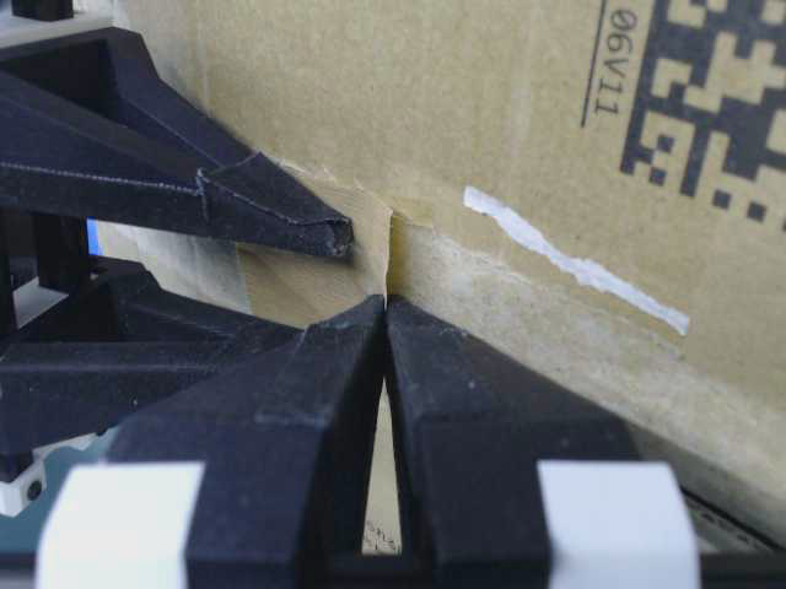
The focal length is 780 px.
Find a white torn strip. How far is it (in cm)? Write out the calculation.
Pixel: (568, 261)
Edge pixels: (463, 194), (687, 332)
Span in the image = sqrt((687 - 463)^2 + (332 - 194)^2) = 263 px
True span ≈ 4.5 cm
Depth = focal length * true span / span in the image = 780 * 4.5 / 263 = 13.3 cm
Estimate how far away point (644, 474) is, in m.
0.07
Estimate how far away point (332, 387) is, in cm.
8.9
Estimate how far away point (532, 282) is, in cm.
13.5
